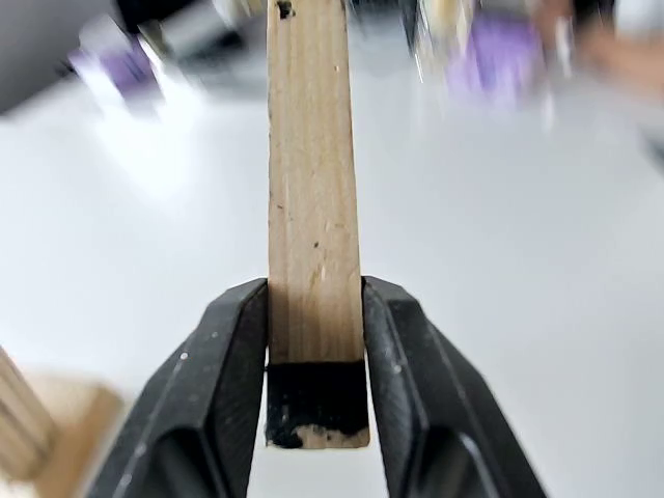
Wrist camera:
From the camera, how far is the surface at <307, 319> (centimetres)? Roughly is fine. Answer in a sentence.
From where the picture was taken, the surface at <307, 319> is about 9cm away.
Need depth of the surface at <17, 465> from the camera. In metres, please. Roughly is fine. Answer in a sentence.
The range from the camera to the surface at <17, 465> is 0.18m.
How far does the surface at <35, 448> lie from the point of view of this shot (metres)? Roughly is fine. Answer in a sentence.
Relative to the camera, the surface at <35, 448> sits at a depth of 0.19m.
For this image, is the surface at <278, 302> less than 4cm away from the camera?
nope
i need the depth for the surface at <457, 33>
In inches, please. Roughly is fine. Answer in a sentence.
The z-distance from the camera to the surface at <457, 33> is 19in.
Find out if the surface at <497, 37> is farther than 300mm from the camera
yep
